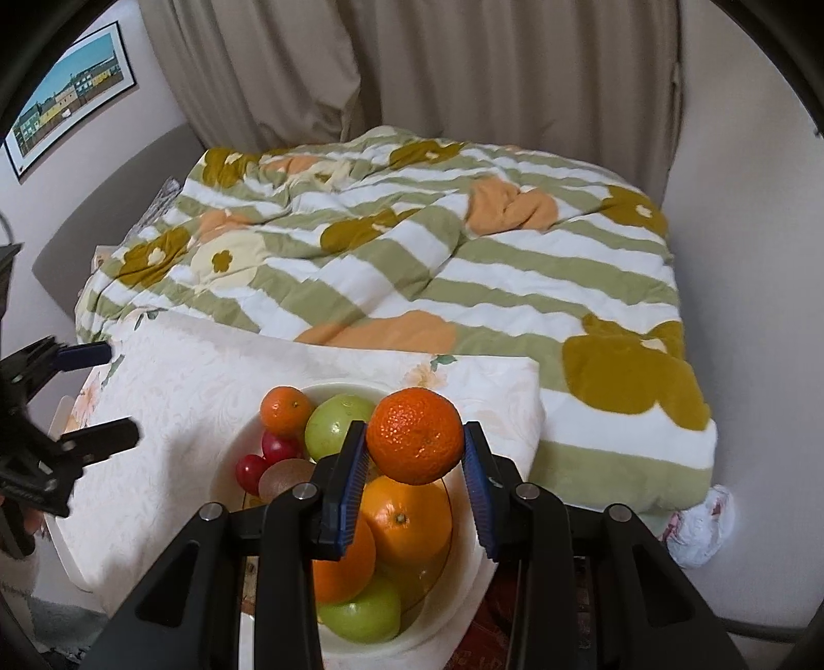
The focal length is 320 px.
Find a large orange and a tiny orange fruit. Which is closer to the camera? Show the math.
Large orange: pixel (416, 431), depth ≈ 10.2 cm
Tiny orange fruit: pixel (287, 410), depth ≈ 19.5 cm
Comparison: 10.2 < 19.5
Closer to the camera: large orange
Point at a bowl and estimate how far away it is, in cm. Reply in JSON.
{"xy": [450, 589], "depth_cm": 14.3}
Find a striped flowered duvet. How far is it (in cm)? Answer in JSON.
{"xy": [390, 238], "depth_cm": 55.4}
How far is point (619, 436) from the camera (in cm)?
29.0
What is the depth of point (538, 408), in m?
0.216
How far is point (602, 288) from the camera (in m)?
0.492
